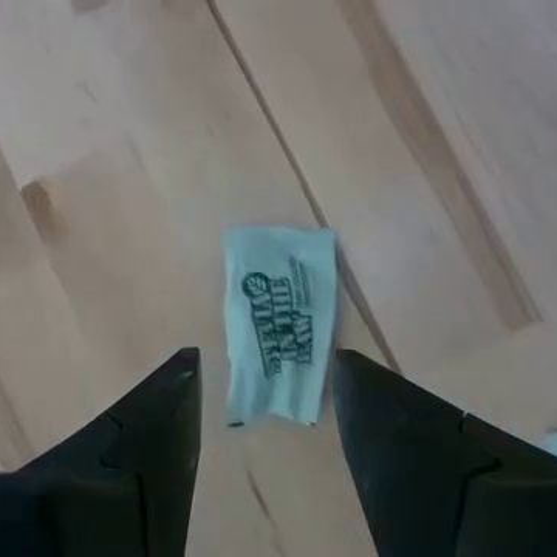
the single Stevia packet at column 277, row 322 measured length ... 58mm
the single Stevia packet at column 277, row 322 z distance from camera ... 150mm
the single Stevia packet at column 277, row 322 grasp width ... 33mm
